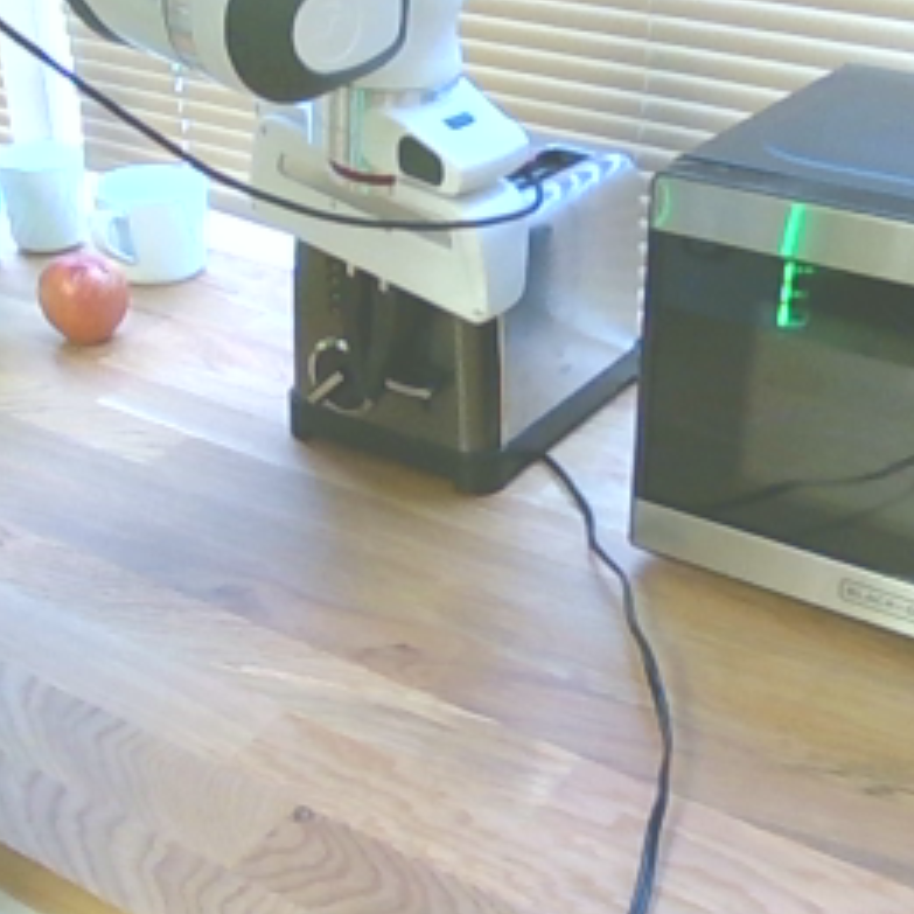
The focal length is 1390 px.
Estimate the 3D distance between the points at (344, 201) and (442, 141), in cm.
10.5
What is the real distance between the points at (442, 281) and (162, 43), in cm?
19.9
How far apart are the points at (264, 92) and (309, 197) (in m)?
0.173
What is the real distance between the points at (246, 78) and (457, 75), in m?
0.138
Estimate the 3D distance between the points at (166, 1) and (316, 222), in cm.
20.0
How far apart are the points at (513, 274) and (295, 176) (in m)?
0.163
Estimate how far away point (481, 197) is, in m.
0.753
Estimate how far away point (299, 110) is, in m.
0.835
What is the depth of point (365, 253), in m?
0.829
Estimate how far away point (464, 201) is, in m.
0.748
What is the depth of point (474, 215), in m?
0.747
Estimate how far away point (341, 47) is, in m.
0.670
